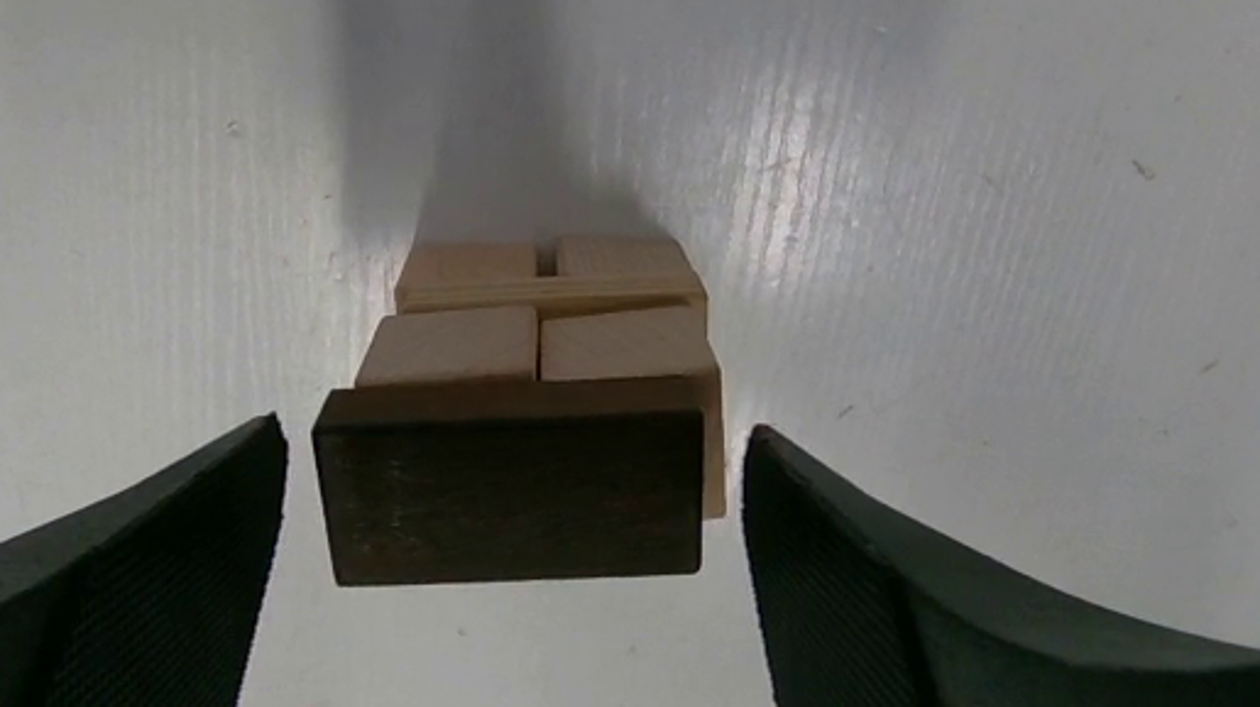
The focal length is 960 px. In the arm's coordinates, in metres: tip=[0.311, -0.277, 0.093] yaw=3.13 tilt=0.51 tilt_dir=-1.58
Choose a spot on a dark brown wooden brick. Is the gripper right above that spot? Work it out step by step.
Dark brown wooden brick: pixel (483, 480)
Going straight down, the gripper lands at: (509, 440)
Offset right in the image ≈ -0.004 m
Offset up in the image ≈ -0.007 m
Image right, in the arm's axes = (cos(yaw), sin(yaw)) = (cos(3.13), sin(3.13)) = (-1.000, 0.012)
Image up, in the arm's axes = (-sin(yaw), cos(yaw)) = (-0.012, -1.000)
Move = offset right · image right + offset up · image up = -0.004 · (-1.000, 0.012) + (-0.007) · (-0.012, -1.000) = (0.004, 0.007) m
Target = tip + move = (0.311, -0.277) + (0.004, 0.007) = (0.315, -0.270) m
Distance to move = √(0.004² + 0.007²) = 0.008 m
Lined up (within 0.02 m)? 0.008 < 0.02, so yes
